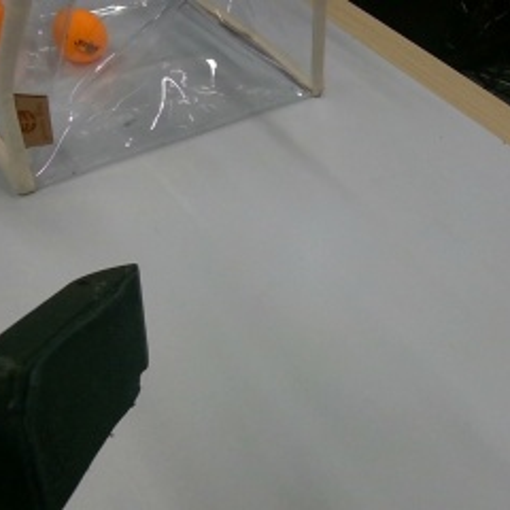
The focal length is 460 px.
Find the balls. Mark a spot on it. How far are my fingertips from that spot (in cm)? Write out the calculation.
Where the fingertips would meet: at (354, 281), depth ≈ 11.2 cm
Balls: at (81, 35), depth ≈ 36.0 cm
Ahead = object depth - fingertip depth = 36.0 - 11.2 = 24.8 cm
Right of the fingertips ≈ -19.4 cm
Down from the fingertips ≈ -17.9 cm
Total distance = sqrt(ahead^2 + right^2 + down^2) = sqrt(24.8^2 + (-19.4)^2 + (-17.9)^2) = 36.2 cm
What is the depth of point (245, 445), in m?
0.21
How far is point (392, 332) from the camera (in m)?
0.26
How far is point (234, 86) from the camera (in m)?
0.39
